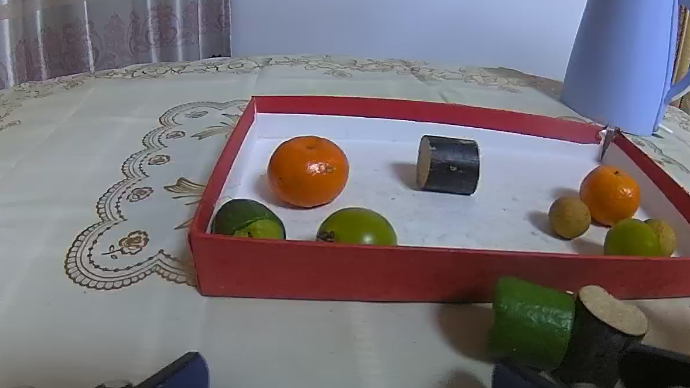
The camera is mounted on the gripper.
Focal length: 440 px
Prompt: is the light blue kettle at pixel (x=618, y=80) down or up from the dark cut cylinder at pixel (x=448, y=162) in the frame
Response: up

Prompt: In which direction, left or right, would the red box at pixel (x=526, y=146) need to slide to be horizontally centred in this wrist-camera image?
Response: left

Prompt: quick one: does the red box at pixel (x=526, y=146) move right or left to get to the green fruit at pixel (x=348, y=225)?
Response: left

Prompt: The cream embroidered cloth at pixel (x=45, y=209) stays put; if you carried the red box at pixel (x=526, y=146) there, would you move it right or left across the image?
Response: left

Prompt: For the dark cut cylinder at pixel (x=448, y=162) to end up at the cream embroidered cloth at pixel (x=45, y=209), does it shift right or left?
Response: left

Prompt: Is a finger opening of 0.06 metres wide enough for the dark cut cylinder at pixel (x=448, y=162)? Answer yes or no.
Response: Yes.

Prompt: Keeping the light blue kettle at pixel (x=618, y=80) where it is, which way must the green fruit at pixel (x=348, y=225) be moved to reach it, right or left?
Response: right

Prompt: Does the dark cut cylinder at pixel (x=448, y=162) need to move down or up in the image so that it reaches the green fruit at pixel (x=348, y=225)?
Response: down

